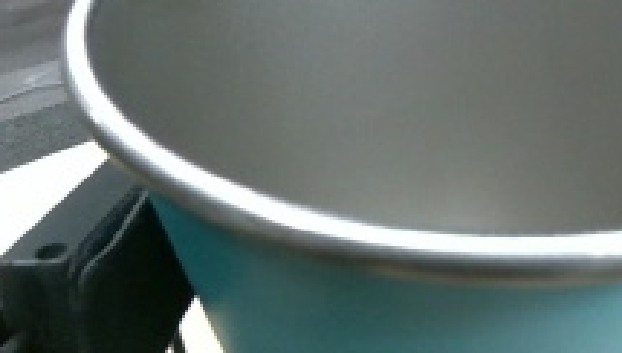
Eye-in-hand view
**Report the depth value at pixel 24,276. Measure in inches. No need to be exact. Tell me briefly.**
The depth of pixel 24,276 is 3 in.

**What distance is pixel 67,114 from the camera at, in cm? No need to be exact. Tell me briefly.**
The camera sees pixel 67,114 at a depth of 151 cm.

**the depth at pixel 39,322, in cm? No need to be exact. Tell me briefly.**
Along the camera's viewing axis, pixel 39,322 is 7 cm out.

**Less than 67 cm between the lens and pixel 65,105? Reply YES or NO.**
NO

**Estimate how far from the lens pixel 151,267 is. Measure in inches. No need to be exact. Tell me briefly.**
Pixel 151,267 has a depth from the camera of 3 in.

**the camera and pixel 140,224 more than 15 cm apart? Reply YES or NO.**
NO

